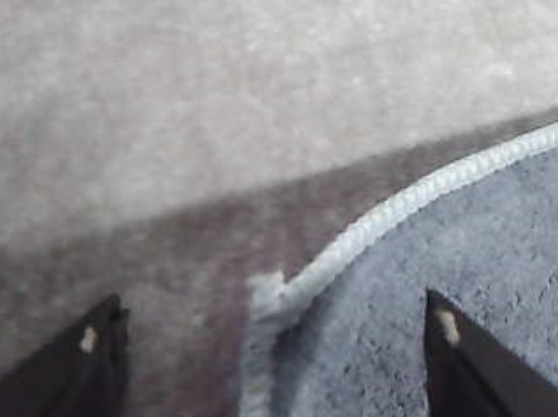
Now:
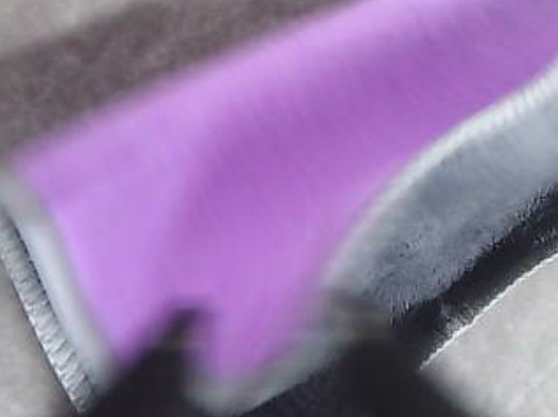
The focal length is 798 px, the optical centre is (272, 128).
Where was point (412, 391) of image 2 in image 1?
on the gripper
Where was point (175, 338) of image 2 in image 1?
on the gripper
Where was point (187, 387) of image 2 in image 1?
on the gripper
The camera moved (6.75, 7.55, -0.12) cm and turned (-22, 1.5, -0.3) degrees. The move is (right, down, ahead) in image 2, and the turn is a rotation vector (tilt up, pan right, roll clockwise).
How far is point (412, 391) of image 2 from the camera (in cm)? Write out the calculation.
In image 1: it moves with the camera, so can't triangulate
Depth ≈ 9.4 cm
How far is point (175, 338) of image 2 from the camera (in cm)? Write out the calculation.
In image 1: it moves with the camera, so can't triangulate
Depth ≈ 10.9 cm
